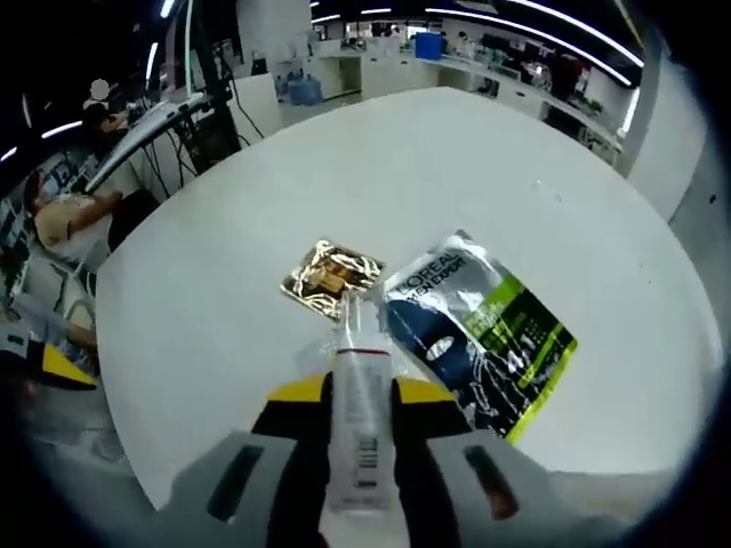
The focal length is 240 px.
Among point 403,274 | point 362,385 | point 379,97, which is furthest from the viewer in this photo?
point 379,97

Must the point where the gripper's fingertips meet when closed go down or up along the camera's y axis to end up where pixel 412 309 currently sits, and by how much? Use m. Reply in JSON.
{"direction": "up", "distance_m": 0.029}

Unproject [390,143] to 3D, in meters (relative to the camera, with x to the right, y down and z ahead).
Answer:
(0.041, -0.199, 0.329)

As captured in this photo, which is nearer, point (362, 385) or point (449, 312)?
point (362, 385)

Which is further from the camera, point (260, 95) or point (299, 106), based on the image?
point (299, 106)

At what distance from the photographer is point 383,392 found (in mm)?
99

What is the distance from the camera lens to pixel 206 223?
0.246 meters

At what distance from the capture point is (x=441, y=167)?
0.936 ft

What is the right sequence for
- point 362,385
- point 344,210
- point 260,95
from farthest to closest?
point 260,95 → point 344,210 → point 362,385

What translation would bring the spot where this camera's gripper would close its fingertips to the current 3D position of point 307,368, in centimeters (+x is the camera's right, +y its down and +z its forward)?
(-4.9, 0.9, 2.4)

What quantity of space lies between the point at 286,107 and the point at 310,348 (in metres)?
3.712

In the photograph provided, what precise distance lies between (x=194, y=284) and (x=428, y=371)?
221mm

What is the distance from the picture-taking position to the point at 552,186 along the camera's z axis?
0.273 meters

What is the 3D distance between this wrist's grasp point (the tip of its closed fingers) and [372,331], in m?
0.026

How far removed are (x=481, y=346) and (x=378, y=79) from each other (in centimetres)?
283.2

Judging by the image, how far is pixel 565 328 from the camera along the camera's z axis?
0.149m

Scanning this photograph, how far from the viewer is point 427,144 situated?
0.327 m

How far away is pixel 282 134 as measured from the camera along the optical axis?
38.3 centimetres

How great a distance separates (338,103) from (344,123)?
3.065 meters

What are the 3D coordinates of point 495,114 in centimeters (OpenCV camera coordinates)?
(36.1, -43.4, 47.7)

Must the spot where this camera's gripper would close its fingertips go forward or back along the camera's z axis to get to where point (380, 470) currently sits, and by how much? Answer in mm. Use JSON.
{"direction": "back", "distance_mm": 52}

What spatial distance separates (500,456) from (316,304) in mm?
156

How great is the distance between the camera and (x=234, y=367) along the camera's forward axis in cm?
15.1

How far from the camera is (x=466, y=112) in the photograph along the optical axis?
459 mm

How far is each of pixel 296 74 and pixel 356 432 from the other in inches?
151.01

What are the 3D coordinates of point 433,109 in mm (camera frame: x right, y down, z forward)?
(166, -390, 455)

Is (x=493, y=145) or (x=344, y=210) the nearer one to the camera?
(x=344, y=210)
